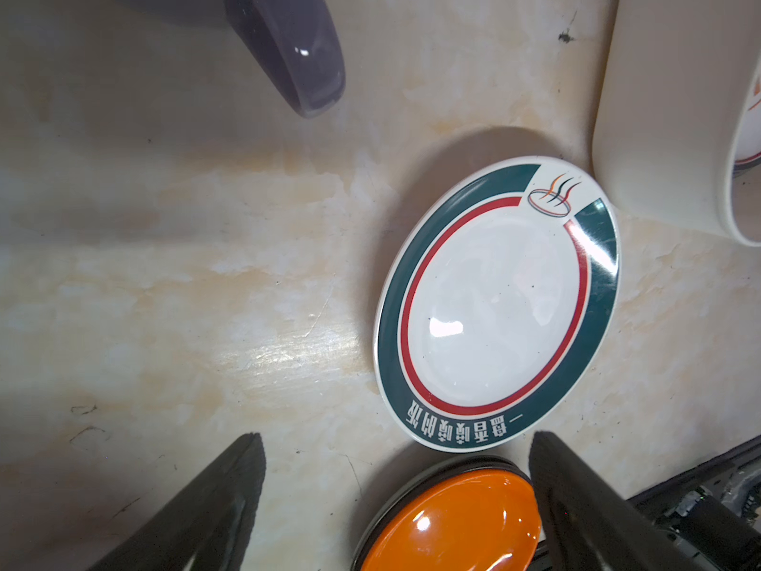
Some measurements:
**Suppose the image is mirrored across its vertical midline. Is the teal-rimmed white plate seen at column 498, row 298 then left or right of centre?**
left

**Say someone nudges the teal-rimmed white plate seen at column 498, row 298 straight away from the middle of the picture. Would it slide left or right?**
right

